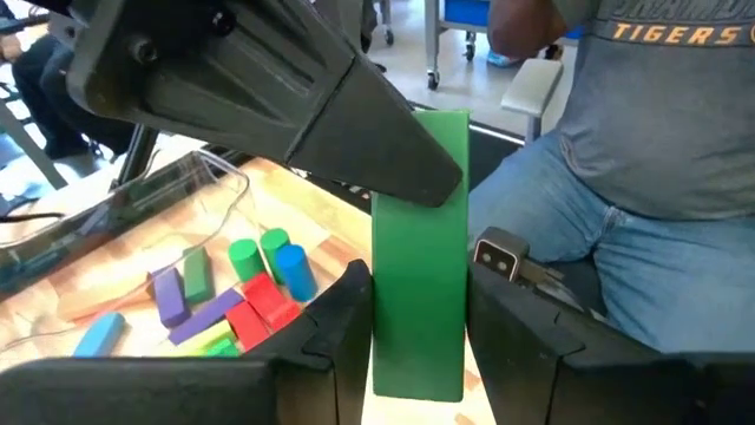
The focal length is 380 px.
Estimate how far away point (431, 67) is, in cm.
237.1
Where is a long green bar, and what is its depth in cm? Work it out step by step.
Pixel: (420, 247)
Endpoints: (372, 253), (467, 256)
Apparent size = √((467 − 372)² + (256 − 253)²) = 95 px
True size ≈ 2.4 cm
Depth = focal length × true size ÷ apparent size = 380 × 2.4 ÷ 95 = 9.6 cm
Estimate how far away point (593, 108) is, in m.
0.659
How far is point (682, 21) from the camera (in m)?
0.517
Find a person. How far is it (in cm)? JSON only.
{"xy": [637, 177], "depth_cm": 64.8}
